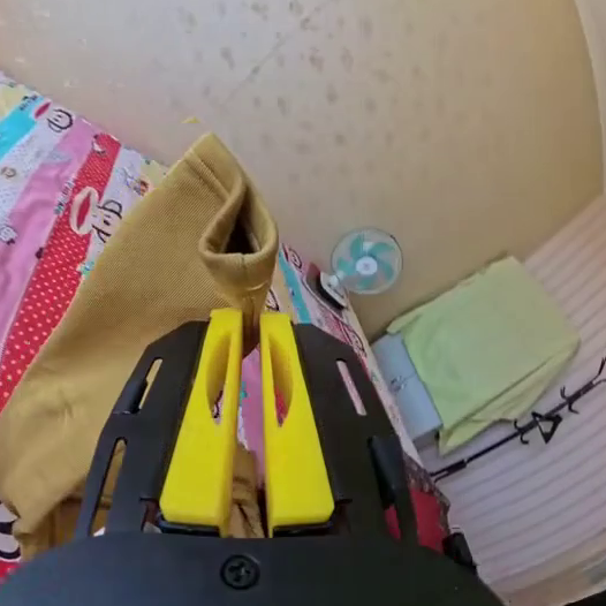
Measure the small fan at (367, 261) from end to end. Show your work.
Physical span ≈ 36.5 cm
Opposite edges: (332, 251), (400, 272)
Apparent span = √((400 − 332)² + (272 − 251)²) = 71 px
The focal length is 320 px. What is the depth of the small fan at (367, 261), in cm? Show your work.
Distance from the camera = focal length × physical span ÷ apparent span = 320 × 36.5 ÷ 71 = 164.5 cm
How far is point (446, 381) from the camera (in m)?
2.060
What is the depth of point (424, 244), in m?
1.941
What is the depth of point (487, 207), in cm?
176.4
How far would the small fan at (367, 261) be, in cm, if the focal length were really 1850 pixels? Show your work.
Distance from the camera = focal length × physical span ÷ apparent span = 1850 × 36.5 ÷ 71 = 951.1 cm
